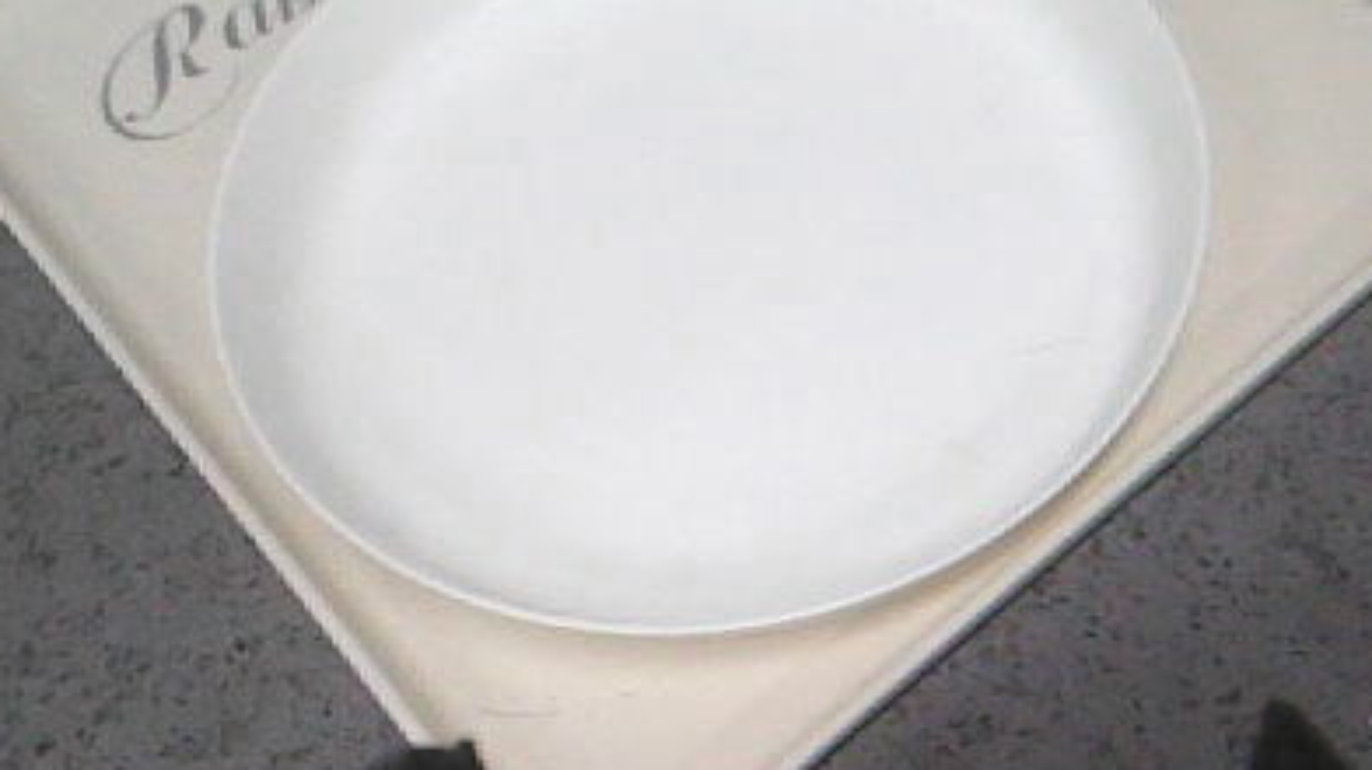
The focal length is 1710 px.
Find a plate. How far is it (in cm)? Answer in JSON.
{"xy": [712, 225], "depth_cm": 33.5}
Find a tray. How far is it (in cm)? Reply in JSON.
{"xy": [89, 47], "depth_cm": 37.5}
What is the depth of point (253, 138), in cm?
33.2
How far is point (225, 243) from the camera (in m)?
0.32
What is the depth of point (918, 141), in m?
0.34
